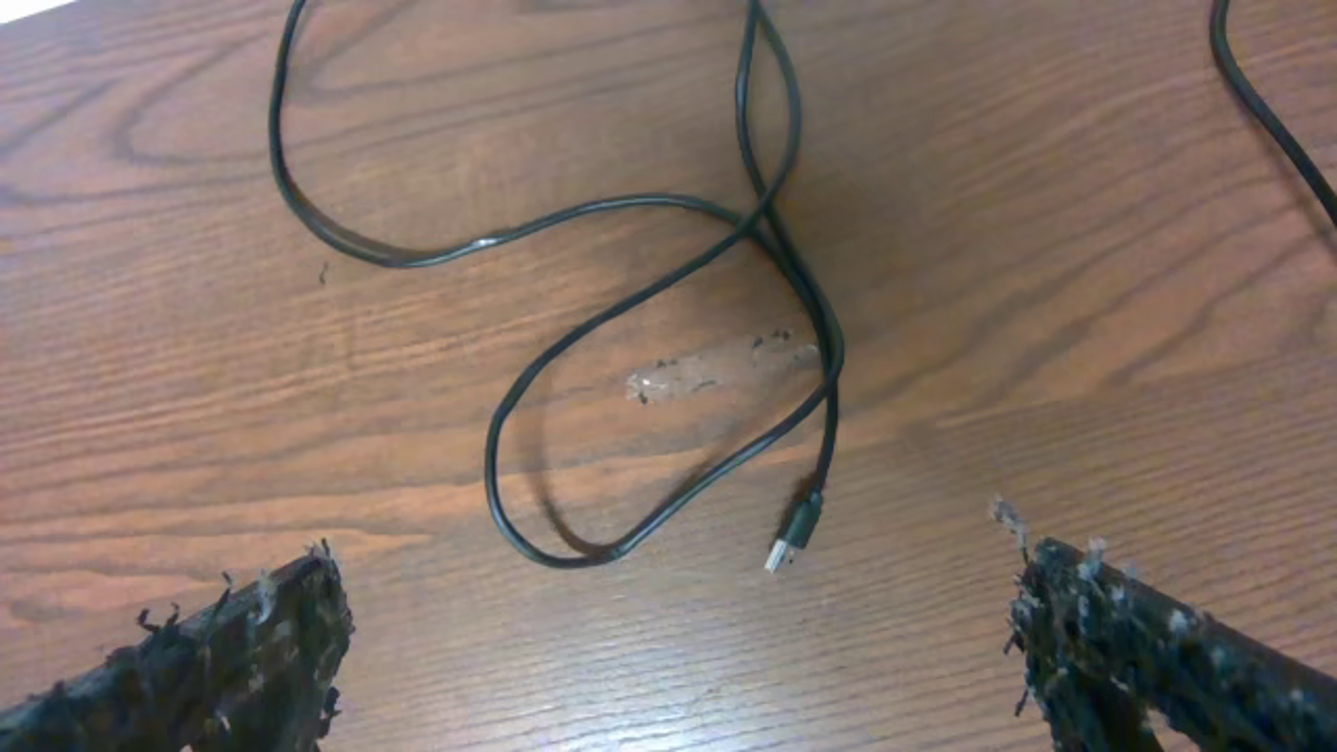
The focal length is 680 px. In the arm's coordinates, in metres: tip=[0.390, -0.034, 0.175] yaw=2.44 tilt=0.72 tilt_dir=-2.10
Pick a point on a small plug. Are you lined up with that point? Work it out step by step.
Small plug: at (805, 512)
Going straight down, the gripper lands at: (731, 586)
Error right in the image ~ 0.029 m
Error up in the image ~ 0.029 m
Image right, in the arm's axes = (cos(yaw), sin(yaw)) = (cos(2.44), sin(2.44)) = (-0.764, 0.645)
Image up, in the arm's axes = (-sin(yaw), cos(yaw)) = (-0.645, -0.764)
Move = error right * image right + error up * image up = 0.029 * (-0.764, 0.645) + 0.029 * (-0.645, -0.764) = (-0.041, -0.003) m
New position = tip + move = (0.390, -0.034) + (-0.041, -0.003) = (0.349, -0.037) m
Distance to move = sqrt((-0.041)**2 + (-0.003)**2) = 0.041 m
Lined up (within 0.02 m)? 0.041 >= 0.02, so no
